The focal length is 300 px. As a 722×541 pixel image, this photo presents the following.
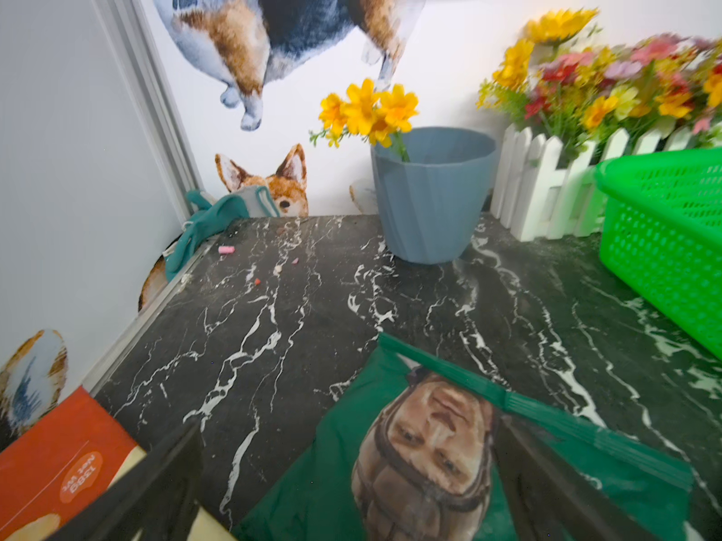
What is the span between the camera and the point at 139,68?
0.378 metres

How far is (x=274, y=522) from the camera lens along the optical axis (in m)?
0.176

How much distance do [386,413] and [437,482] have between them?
0.048 meters

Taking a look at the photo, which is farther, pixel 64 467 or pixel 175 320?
pixel 175 320

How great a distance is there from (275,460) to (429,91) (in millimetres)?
430

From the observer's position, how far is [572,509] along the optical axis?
6.6 cm

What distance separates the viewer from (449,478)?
17.7 centimetres

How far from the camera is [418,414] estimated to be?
20.7 cm

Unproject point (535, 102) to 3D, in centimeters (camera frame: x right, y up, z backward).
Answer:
(19.1, 17.2, -33.1)

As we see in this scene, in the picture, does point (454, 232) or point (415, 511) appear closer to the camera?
point (415, 511)

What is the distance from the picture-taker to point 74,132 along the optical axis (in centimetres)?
31.3

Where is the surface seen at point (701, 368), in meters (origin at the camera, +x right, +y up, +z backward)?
(0.271, -0.073, -0.249)

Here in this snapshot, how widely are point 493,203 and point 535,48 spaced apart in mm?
182

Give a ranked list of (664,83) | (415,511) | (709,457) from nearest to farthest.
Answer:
(415,511)
(709,457)
(664,83)

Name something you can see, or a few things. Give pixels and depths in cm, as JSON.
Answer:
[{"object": "basket", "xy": [704, 271], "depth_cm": 23.9}]

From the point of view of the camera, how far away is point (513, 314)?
0.304 meters

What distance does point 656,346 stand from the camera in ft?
0.876

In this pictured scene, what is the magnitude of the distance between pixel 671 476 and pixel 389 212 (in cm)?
27.6
